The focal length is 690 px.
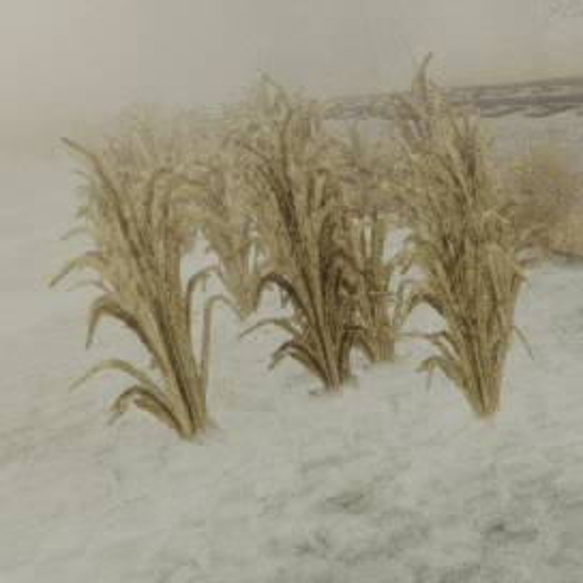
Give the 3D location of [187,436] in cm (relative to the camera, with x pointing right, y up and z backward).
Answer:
(-55, -80, -459)

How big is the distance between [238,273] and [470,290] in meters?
2.93

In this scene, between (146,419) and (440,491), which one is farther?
(146,419)

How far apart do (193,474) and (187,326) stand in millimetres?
832

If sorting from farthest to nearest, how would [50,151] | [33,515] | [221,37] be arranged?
1. [221,37]
2. [50,151]
3. [33,515]

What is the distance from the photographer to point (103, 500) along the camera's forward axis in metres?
4.58

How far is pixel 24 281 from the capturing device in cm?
1079

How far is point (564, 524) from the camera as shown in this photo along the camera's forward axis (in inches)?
120

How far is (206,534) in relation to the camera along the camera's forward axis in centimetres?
391

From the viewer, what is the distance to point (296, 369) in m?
5.43

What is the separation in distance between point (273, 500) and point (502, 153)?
15.8 ft

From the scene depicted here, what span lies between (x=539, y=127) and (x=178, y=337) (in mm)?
5439

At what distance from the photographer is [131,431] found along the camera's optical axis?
17.3 ft

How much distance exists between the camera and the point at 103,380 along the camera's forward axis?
6371 millimetres

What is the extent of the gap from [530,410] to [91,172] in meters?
16.4

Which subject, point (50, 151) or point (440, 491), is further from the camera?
point (50, 151)

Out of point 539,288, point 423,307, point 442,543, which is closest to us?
point 442,543

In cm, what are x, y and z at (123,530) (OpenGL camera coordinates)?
(-80, -117, -421)

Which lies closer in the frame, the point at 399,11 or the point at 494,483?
the point at 494,483

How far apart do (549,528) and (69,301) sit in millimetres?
7170

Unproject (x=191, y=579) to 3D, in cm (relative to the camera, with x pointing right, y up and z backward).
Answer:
(-39, -124, -364)
